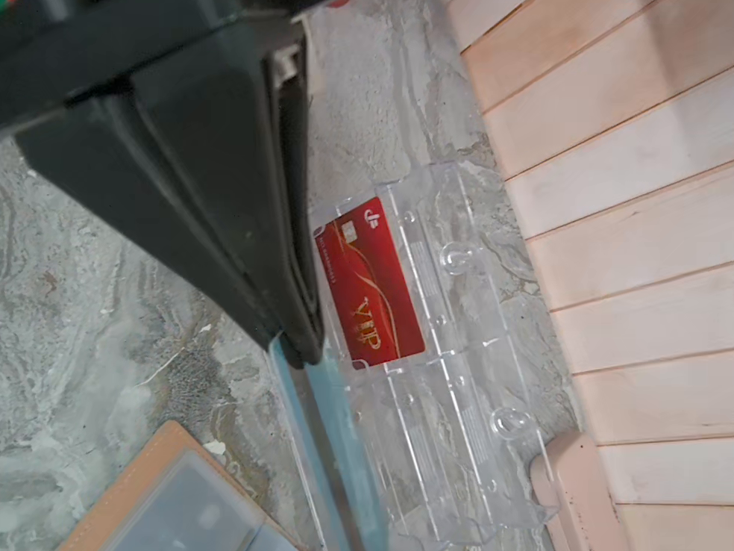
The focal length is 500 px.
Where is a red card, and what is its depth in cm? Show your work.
Location: (371, 295)
Opposite edges: (346, 213), (391, 361)
Size in the image = √((391 − 346)² + (361 − 213)²) = 155 px
Physical size ≈ 8.7 cm
Distance from the camera = focal length × physical size ÷ size in the image = 500 × 8.7 ÷ 155 = 28.1 cm
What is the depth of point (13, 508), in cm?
21.9
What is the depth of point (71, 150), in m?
0.093
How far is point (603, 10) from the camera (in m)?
0.443
